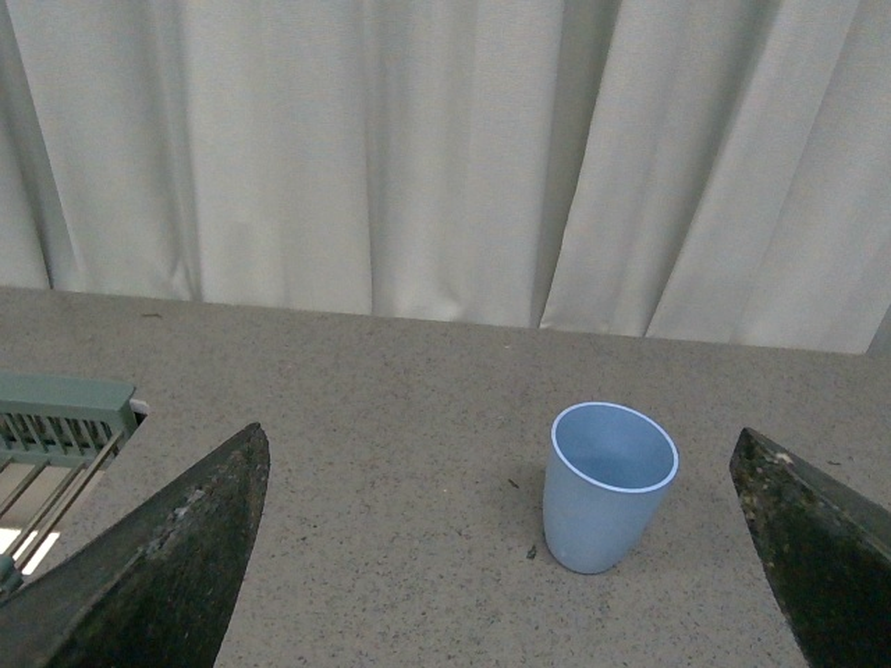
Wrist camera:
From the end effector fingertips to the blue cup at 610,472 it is 33 cm.
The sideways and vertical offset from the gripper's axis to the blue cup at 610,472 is 11 cm right and 22 cm down.
